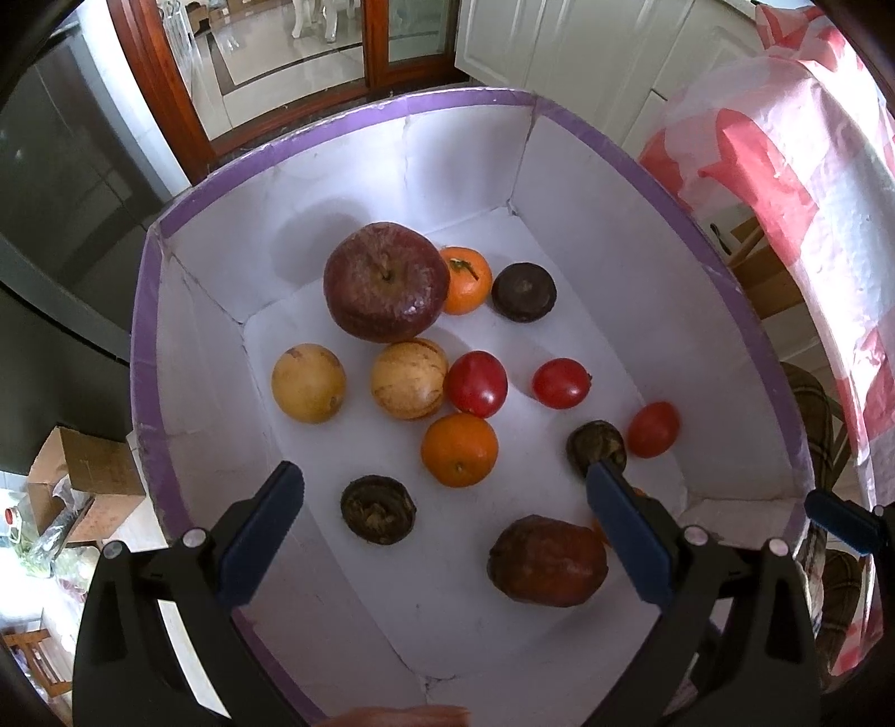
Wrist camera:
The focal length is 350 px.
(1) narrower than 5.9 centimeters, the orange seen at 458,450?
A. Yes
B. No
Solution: A
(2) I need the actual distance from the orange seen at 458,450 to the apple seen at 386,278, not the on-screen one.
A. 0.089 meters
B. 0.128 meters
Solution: A
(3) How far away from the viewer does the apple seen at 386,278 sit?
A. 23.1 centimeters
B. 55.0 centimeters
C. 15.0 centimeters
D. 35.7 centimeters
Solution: C
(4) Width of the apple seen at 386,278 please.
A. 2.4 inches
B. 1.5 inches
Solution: A
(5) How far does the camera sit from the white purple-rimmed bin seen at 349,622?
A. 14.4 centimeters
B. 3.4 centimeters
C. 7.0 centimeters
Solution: A
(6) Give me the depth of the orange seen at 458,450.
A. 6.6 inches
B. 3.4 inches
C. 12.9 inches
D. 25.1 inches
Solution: A
